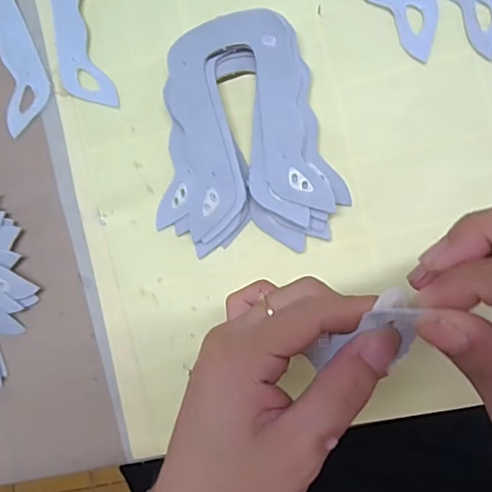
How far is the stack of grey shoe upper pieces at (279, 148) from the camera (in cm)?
28.8
